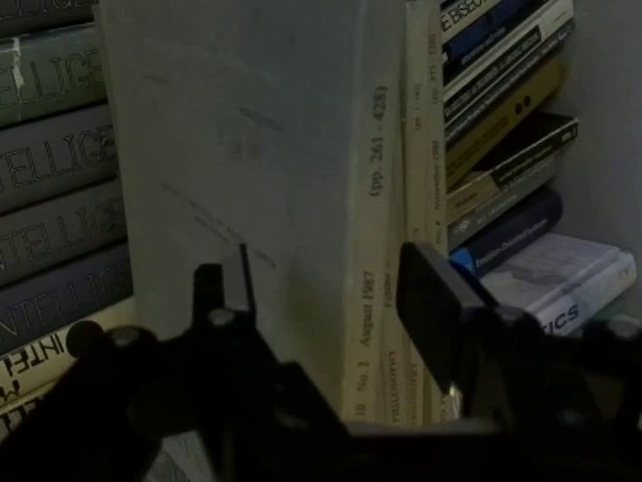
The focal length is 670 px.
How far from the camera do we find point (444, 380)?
0.488ft

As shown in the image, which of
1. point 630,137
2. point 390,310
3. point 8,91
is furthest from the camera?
point 630,137

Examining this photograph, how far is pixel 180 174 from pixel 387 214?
0.103m

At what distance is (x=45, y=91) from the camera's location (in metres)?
0.317

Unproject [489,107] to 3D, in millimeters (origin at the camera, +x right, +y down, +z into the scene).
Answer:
(135, -110, 568)

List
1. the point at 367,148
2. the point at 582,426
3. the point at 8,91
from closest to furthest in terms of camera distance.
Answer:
1. the point at 582,426
2. the point at 367,148
3. the point at 8,91

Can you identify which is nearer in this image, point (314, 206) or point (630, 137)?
point (314, 206)

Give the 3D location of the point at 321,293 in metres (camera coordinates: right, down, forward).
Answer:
(0.000, 0.013, 0.171)

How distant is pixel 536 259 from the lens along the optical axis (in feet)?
2.138

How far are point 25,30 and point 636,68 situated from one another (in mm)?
501

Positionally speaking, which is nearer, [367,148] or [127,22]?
[367,148]

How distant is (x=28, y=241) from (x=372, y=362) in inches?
9.11

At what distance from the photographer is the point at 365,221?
15.6cm

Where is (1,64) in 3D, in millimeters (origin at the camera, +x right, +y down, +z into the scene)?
(-154, -85, 300)

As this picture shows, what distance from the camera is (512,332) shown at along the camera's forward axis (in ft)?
0.435

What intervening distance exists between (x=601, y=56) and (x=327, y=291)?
1.759 ft

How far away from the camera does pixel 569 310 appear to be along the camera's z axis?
1.959 feet

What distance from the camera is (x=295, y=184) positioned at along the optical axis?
6.70 inches

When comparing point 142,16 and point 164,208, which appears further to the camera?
point 164,208

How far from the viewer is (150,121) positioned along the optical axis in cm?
25.0

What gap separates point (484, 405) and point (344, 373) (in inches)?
2.05

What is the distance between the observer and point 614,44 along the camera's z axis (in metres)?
0.607

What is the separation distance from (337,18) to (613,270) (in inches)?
22.21
